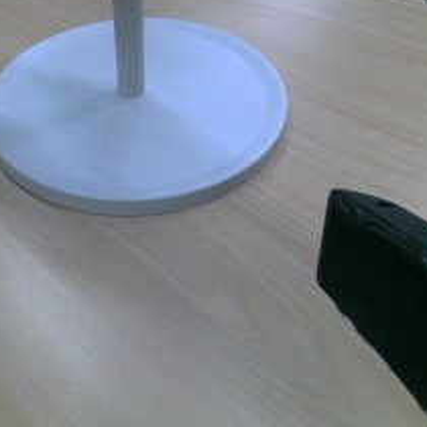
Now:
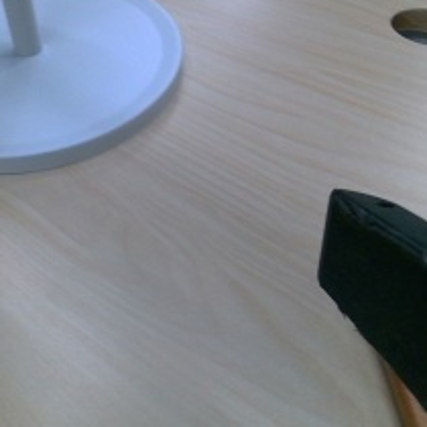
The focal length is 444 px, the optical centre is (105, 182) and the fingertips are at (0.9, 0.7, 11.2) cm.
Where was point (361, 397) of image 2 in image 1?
out of view
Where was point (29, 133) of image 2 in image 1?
[140, 176]
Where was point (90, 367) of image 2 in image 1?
out of view
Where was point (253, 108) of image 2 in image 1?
[363, 166]
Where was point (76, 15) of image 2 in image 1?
[177, 58]
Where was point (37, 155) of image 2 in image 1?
[147, 200]
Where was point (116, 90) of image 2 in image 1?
[224, 139]
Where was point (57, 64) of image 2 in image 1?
[163, 107]
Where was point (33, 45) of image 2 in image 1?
[137, 86]
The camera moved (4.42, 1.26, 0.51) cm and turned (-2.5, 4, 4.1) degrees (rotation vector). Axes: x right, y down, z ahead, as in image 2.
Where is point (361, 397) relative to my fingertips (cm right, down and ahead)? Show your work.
In image 1: out of view, so can't triangulate
Estimated depth ≈ 15.9 cm
Right of the camera ≈ 9.3 cm
Down from the camera ≈ 7.8 cm
From the fingertips = (right, down, depth) - fingertips = (9.3, 7.8, 15.9) - (0.9, 0.7, 11.2) = (8.4, 7.1, 4.7) cm
Between the fingers? no
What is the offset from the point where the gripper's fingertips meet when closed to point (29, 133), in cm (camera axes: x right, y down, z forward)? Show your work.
In image 1: (140, 176)
Lens distortion: small
Corrected for the turn = (140, 176) rotated by (2.5, -4, -4.1) degrees = (108, 155)
Disparity in x = 108 - 29 = 79 px
Pixels from centre = 108 - 105 = 3 px
Depth = (focal length × move right - pixels from centre × move ahead) / disparity = (444 × 4.42 - 3 × 0.51) / 79 = (1962.48 - 1.53) / 79 = 1960.95 / 79 = 24.8 cm
Right of the camera = (x - centre x) × depth / focal length = (29 - 105) × 24.8 / 444 = -4.2 cm
Down from the camera = (y - centre y) × depth / focal length = (133 - 182) × 24.8 / 444 = -2.7 cm
From the fingertips = (right, down, depth) - fingertips = (-4.2, -2.7, 24.8) - (0.9, 0.7, 11.2) = (-5.1, -3.4, 13.6) cm
Between the fingers? no
